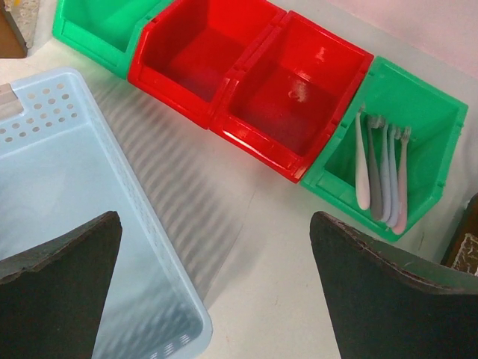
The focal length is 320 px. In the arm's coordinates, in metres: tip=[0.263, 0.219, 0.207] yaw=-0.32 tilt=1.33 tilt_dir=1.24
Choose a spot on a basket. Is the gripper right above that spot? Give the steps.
Basket: pixel (2, 185)
Spot straight below the gripper: (203, 282)
Error right in the picture: about -0.222 m
Error up in the picture: about 0.097 m
Picture right, in the arm's axes = (cos(yaw), sin(yaw)) = (cos(-0.32), sin(-0.32)) = (0.949, -0.315)
Picture up, in the arm's axes = (-sin(yaw), cos(yaw)) = (0.315, 0.949)
Move = error right * picture right + error up * picture up = -0.222 * (0.949, -0.315) + 0.097 * (0.315, 0.949) = (-0.180, 0.162) m
Target = tip + move = (0.263, 0.219) + (-0.180, 0.162) = (0.083, 0.381) m
Distance to move = sqrt((-0.180)^2 + 0.162^2) = 0.242 m
Lined up (within 0.02 m)? 0.242 >= 0.02, so no
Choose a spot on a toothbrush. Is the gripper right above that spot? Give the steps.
Toothbrush: pixel (398, 229)
Spot straight below the gripper: (203, 282)
Error right in the picture: about 0.192 m
Error up in the picture: about 0.045 m
Picture right, in the arm's axes = (cos(yaw), sin(yaw)) = (cos(-0.32), sin(-0.32)) = (0.949, -0.315)
Picture up, in the arm's axes = (-sin(yaw), cos(yaw)) = (0.315, 0.949)
Move = error right * picture right + error up * picture up = 0.192 * (0.949, -0.315) + 0.045 * (0.315, 0.949) = (0.196, -0.018) m
Target = tip + move = (0.263, 0.219) + (0.196, -0.018) = (0.459, 0.201) m
Distance to move = sqrt(0.196^2 + (-0.018)^2) = 0.197 m
Lined up (within 0.02 m)? 0.197 >= 0.02, so no
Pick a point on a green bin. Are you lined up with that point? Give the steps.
Green bin: pixel (396, 96)
Spot straight below the gripper: (203, 282)
Error right in the picture: about 0.236 m
Error up in the picture: about 0.219 m
Picture right, in the arm's axes = (cos(yaw), sin(yaw)) = (cos(-0.32), sin(-0.32)) = (0.949, -0.315)
Picture up, in the arm's axes = (-sin(yaw), cos(yaw)) = (0.315, 0.949)
Move = error right * picture right + error up * picture up = 0.236 * (0.949, -0.315) + 0.219 * (0.315, 0.949) = (0.293, 0.133) m
Target = tip + move = (0.263, 0.219) + (0.293, 0.133) = (0.556, 0.352) m
Distance to move = sqrt(0.293^2 + 0.133^2) = 0.322 m
Lined up (within 0.02 m)? 0.322 >= 0.02, so no
